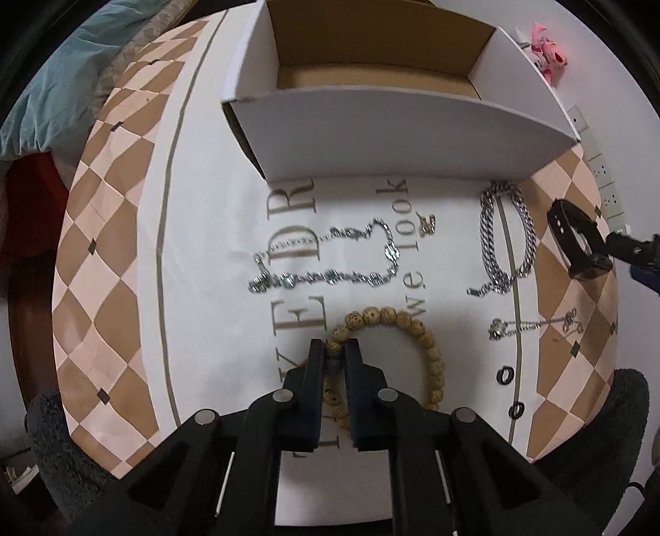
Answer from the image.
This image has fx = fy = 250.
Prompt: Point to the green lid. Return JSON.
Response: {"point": null}

Prompt: Is a white table runner in the frame? Return JSON.
Response: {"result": true}

Prompt: Checking: how far is the open white cardboard box @ x=392, y=136 from my camera right now? I need it in inches. Return JSON.
Response: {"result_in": 3.9}

Prompt: So how far away from us is the spot at x=378, y=123 in this picture? I need it in inches. Return JSON.
Response: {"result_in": 3.5}

